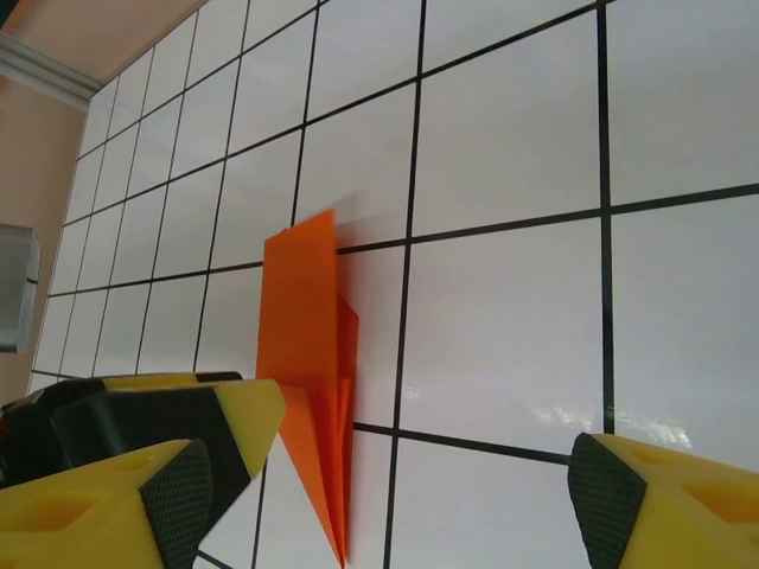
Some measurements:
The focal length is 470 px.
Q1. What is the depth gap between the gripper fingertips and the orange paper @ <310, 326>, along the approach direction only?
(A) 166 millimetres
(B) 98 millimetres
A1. (A)

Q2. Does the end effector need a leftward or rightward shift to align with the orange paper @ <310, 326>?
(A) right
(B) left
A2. (B)

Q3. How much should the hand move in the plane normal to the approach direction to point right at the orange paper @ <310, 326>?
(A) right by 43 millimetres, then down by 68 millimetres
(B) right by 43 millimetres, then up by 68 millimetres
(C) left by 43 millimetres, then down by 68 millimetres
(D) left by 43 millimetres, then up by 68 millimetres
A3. (C)

